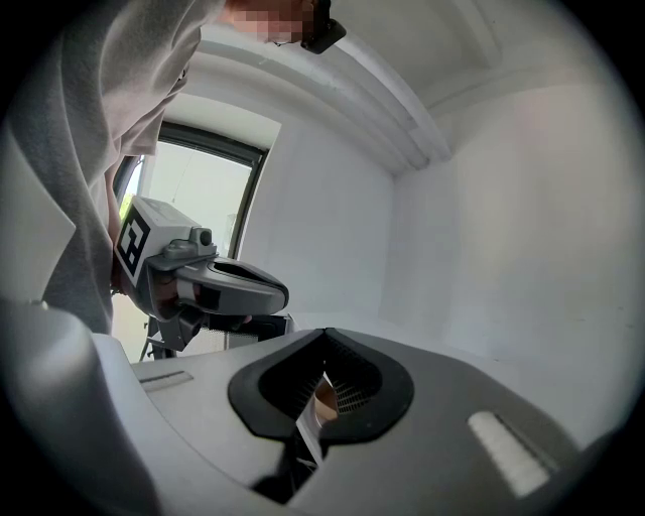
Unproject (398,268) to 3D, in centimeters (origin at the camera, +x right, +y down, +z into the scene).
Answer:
(56.2, 10.8, 107.3)

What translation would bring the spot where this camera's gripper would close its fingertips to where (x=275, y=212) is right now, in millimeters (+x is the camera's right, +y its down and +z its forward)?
(-206, -240, 544)

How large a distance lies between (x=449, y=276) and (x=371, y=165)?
3.066 ft

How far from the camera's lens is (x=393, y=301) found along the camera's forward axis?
3.479 ft

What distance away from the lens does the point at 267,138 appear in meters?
0.698

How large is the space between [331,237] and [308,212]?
0.191 meters

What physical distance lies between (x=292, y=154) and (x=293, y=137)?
10.6 cm

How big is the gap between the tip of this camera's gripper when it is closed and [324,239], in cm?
74.0

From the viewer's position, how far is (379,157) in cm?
103.1

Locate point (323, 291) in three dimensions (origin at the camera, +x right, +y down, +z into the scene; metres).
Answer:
(-0.003, 0.212, 0.847)

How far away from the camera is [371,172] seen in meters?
1.033

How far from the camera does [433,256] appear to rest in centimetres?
86.0

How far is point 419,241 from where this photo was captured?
37.82 inches

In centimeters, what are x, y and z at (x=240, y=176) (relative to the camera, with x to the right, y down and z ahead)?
(-49.8, -46.5, 79.4)

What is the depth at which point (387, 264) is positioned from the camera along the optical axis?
1.166 metres

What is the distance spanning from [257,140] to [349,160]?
0.581 meters

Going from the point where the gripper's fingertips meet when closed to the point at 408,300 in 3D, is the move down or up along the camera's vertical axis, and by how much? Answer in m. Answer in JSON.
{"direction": "down", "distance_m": 0.272}

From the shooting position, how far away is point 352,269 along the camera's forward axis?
3.153ft

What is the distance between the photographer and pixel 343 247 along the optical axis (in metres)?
0.912

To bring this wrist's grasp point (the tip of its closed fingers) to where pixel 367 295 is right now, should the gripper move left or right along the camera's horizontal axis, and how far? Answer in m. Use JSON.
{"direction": "right", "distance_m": 0.322}

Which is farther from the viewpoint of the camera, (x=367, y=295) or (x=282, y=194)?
(x=367, y=295)

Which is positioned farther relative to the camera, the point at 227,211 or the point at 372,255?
the point at 372,255

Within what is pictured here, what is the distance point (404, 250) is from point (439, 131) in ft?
2.740

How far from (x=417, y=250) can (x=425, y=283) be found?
0.776 ft

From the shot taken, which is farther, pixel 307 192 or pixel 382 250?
pixel 382 250
